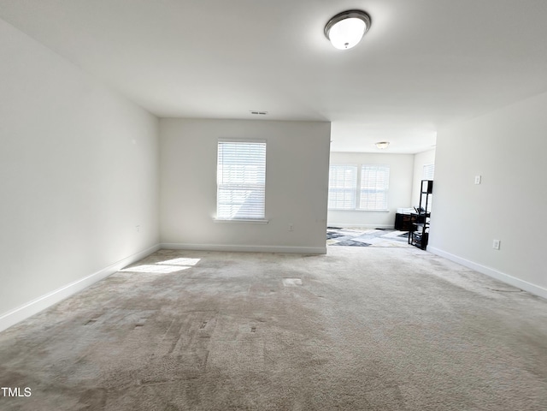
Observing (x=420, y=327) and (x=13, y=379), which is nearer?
(x=13, y=379)

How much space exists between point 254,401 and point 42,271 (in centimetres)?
233

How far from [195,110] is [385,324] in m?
3.96

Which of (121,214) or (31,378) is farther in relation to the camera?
(121,214)

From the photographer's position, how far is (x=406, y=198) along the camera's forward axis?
7914 millimetres

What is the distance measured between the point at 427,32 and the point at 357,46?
1.68ft

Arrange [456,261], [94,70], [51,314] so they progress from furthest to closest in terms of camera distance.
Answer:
[456,261], [94,70], [51,314]

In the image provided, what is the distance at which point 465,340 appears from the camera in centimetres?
195

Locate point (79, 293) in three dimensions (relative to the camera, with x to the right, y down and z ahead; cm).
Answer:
(-216, 97, 263)

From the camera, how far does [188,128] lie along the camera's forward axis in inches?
174

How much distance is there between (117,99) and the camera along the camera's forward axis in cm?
325

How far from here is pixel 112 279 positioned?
3035 mm

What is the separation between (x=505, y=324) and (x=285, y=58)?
3.25 metres

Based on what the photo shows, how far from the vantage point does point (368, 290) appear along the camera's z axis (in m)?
2.90

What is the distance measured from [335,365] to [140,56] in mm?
3145

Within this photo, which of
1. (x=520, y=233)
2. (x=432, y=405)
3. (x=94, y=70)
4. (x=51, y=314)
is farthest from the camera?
(x=520, y=233)

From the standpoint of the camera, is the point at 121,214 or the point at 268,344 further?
the point at 121,214

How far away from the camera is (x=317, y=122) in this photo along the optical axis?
4387 mm

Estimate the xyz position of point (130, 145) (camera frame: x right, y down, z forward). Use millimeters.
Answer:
(-2158, -908, 3564)

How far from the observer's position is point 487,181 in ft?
12.0

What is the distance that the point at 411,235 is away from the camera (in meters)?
6.06

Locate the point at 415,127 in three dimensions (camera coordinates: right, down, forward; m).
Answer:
(2.75, -1.51, 4.57)

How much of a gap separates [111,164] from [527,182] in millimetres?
5485
